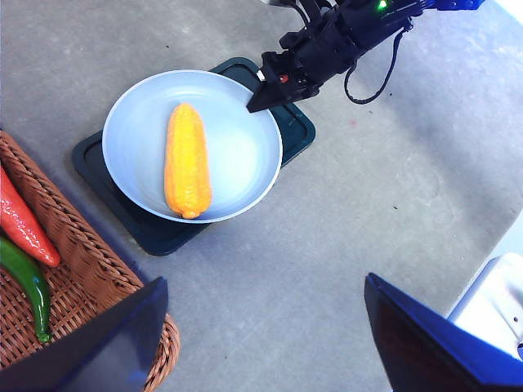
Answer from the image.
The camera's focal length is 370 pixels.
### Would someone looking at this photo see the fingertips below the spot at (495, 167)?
Yes.

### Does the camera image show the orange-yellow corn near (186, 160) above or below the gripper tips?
In the camera image, the orange-yellow corn near (186, 160) is above the gripper tips.

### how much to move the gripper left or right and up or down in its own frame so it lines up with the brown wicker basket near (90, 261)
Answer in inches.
It's 6.2 inches left and 3.9 inches down.

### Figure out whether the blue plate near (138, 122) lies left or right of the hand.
Left, judging by the image.

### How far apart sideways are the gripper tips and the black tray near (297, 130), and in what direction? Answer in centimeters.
Something like 4.0 centimeters right.

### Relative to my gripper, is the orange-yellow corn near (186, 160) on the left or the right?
For the orange-yellow corn near (186, 160), it's left.

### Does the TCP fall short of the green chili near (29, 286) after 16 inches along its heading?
No

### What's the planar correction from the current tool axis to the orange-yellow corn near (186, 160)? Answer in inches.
You'd move 3.5 inches left and 1.2 inches down.

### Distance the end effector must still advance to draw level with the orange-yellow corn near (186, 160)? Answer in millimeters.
Roughly 280 millimeters.

